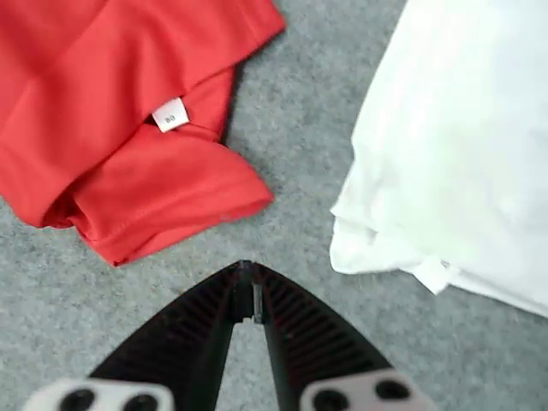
(1) How far into the scene is the surface at x=201, y=251, counting from the camera (cm)? Answer in JSON.
Solution: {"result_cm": 22.1}
(2) how far apart the surface at x=391, y=266 and the surface at x=521, y=346
In cm, please. Answer in JSON.
Solution: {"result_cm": 8.4}
(3) Give me the depth of the surface at x=521, y=346. In cm, please. Answer in JSON.
Solution: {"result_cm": 21.3}
(4) Find the depth of the surface at x=276, y=220. In cm, please. Answer in JSON.
Solution: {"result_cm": 21.4}
(5) Estimate the camera's range to the surface at x=531, y=101. In cm, please. Answer in JSON.
Solution: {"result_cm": 19.2}
